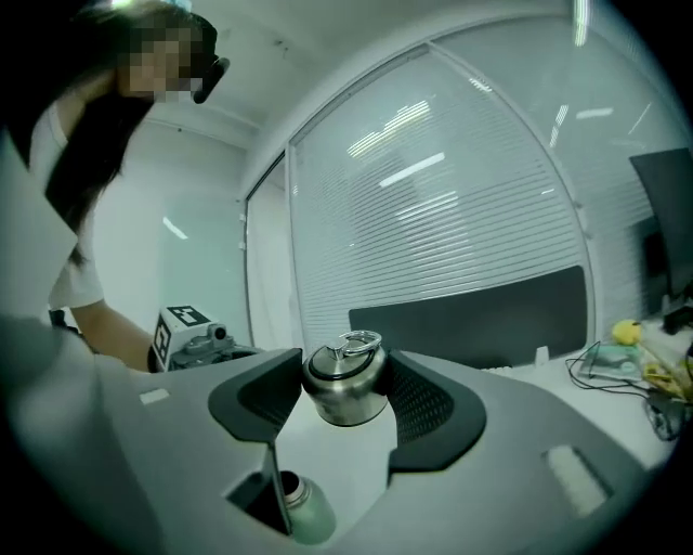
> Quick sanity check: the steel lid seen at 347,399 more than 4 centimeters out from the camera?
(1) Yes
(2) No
1
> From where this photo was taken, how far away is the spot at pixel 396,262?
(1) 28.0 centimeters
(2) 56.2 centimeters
2
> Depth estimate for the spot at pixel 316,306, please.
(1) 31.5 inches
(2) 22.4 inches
1
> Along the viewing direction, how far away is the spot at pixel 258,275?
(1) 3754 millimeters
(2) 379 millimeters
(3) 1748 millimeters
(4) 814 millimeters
3
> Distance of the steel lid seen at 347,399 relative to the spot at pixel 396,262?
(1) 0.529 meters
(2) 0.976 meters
1
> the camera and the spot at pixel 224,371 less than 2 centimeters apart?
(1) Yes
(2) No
2
